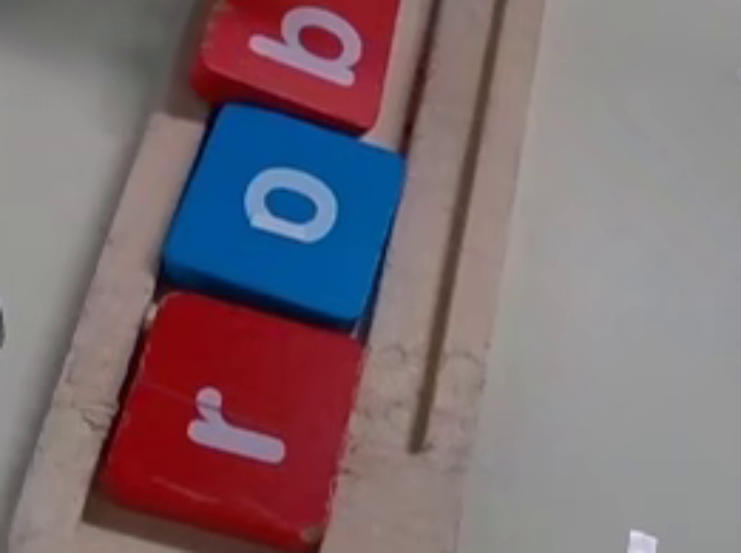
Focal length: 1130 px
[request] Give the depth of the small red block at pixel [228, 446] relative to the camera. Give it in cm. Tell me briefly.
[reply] The depth is 15.3 centimetres.
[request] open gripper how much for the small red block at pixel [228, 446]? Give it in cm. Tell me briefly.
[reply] Maybe 3.0 centimetres.
